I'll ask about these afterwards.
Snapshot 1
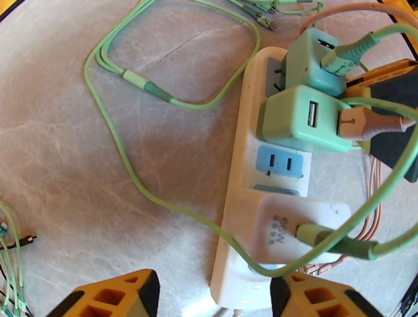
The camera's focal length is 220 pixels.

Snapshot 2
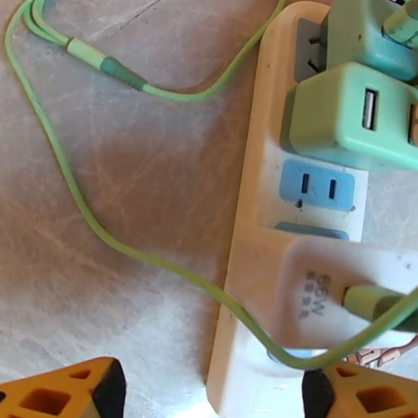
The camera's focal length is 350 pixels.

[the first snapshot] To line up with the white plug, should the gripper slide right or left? right
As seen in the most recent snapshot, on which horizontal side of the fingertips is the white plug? right
